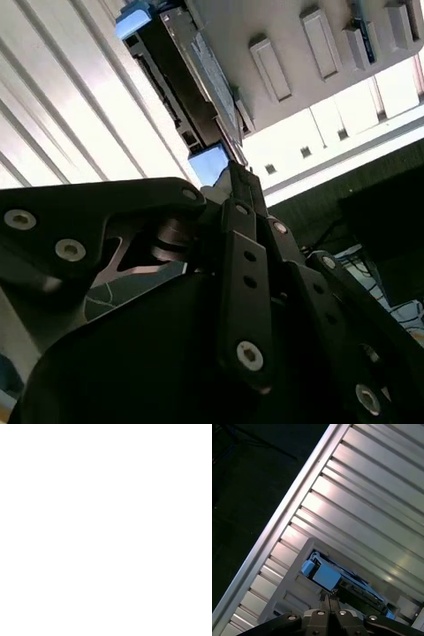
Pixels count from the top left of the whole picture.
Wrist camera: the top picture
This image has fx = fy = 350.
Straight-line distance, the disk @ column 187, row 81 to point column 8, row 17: 22.3cm.
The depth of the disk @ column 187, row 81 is 17.3cm.
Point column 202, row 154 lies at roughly 18.9cm from the camera.
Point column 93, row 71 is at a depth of 31.6cm.
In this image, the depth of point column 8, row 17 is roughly 29.2cm.
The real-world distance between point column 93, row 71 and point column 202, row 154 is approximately 19.0cm.
